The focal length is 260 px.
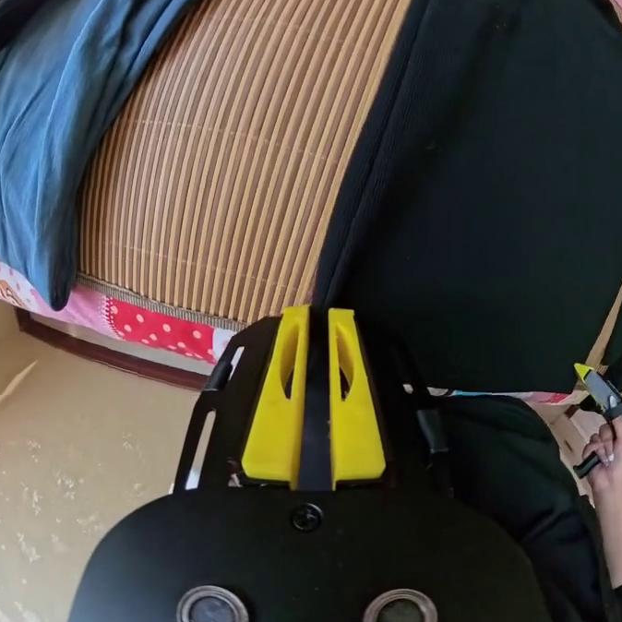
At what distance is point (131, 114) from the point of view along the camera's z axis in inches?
6.27

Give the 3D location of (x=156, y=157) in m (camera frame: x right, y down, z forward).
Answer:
(-0.134, -0.132, 0.179)

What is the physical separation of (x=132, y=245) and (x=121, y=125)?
4.56 inches

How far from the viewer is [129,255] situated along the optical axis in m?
0.218

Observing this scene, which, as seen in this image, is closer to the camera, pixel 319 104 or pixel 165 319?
pixel 319 104

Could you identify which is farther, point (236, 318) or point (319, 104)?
point (236, 318)

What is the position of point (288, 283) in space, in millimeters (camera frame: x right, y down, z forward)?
(-21, -25, 236)

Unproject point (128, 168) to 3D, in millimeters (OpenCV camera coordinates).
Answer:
(-167, -130, 182)

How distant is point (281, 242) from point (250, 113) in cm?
11.2

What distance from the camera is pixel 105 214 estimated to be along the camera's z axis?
20.0 cm

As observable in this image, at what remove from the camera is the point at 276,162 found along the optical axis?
18.9 centimetres

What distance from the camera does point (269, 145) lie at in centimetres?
18.1

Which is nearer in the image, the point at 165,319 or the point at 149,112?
the point at 149,112

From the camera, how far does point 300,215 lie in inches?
8.22

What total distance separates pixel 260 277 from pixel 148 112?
0.611 feet

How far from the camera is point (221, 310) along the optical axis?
24.4 centimetres

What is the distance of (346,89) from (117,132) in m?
0.206

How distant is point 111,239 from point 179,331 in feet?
0.397

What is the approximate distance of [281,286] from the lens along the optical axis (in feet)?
0.775

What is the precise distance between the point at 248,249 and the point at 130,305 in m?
0.150

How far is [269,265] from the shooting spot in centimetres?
23.0
